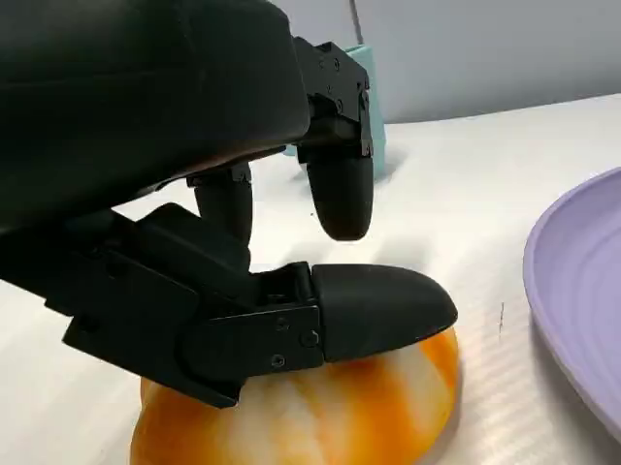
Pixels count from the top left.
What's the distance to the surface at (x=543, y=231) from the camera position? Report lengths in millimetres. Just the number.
134
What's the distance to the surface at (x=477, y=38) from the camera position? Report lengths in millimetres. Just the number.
358
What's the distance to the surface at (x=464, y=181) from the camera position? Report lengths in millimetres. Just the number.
255
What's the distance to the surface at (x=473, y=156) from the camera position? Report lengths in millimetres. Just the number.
288
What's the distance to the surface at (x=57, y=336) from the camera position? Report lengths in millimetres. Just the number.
222
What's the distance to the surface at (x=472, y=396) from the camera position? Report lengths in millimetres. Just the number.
118
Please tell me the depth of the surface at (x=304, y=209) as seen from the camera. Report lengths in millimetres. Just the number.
291
